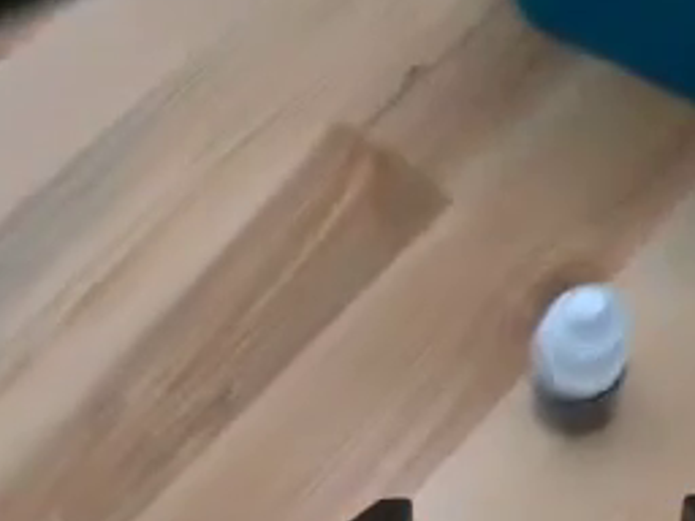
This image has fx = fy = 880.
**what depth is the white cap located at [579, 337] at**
About 16.0 centimetres

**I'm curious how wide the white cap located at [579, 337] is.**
About 1.7 centimetres

